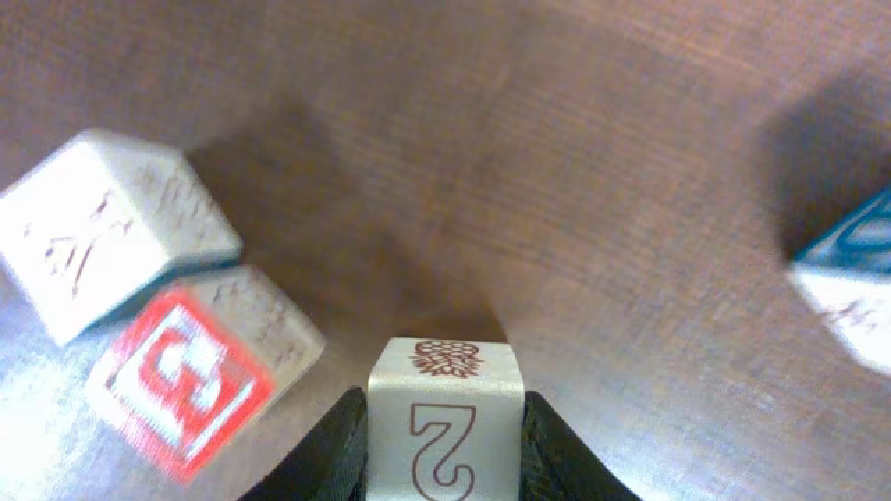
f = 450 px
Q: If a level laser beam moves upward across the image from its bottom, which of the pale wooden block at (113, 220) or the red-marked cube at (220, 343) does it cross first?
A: the red-marked cube
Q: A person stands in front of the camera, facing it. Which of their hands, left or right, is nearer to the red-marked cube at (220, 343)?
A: right
